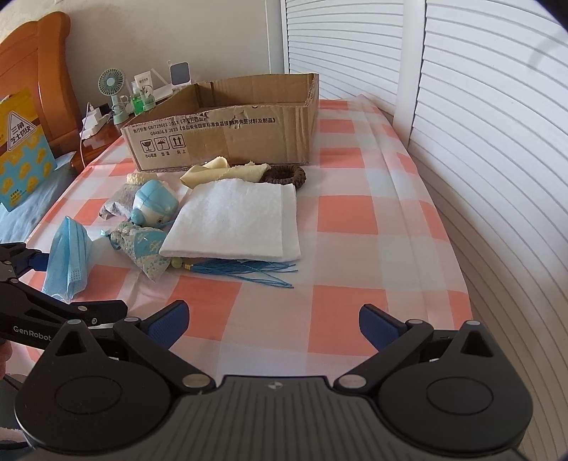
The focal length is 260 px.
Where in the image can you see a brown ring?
(284, 175)

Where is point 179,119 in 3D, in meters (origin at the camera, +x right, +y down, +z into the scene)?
(-0.116, -0.151, 0.283)

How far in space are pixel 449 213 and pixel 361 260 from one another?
0.27m

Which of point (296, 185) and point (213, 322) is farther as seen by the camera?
point (296, 185)

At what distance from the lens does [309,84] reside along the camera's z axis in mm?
442

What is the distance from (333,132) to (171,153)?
246 millimetres

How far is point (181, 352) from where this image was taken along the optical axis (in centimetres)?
16.2

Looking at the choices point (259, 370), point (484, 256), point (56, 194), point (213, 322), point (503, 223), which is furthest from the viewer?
point (56, 194)

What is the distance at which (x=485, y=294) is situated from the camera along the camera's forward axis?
1.018ft

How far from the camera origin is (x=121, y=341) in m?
0.07

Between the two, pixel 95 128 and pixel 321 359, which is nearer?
pixel 321 359

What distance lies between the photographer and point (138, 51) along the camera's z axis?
0.74m

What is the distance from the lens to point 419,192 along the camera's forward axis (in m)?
0.27

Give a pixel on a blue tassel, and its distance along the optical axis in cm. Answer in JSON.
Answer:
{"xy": [245, 270], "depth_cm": 21.2}

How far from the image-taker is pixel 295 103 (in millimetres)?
471

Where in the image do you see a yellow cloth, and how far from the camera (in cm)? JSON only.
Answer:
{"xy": [227, 172], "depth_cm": 27.1}

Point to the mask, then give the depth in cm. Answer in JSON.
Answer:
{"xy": [67, 259], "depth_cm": 19.2}

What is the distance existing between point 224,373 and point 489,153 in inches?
15.10

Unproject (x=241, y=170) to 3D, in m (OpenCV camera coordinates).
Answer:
(-0.035, -0.078, 0.274)

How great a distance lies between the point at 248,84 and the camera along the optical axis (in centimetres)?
45.8

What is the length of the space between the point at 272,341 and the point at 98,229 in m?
0.25
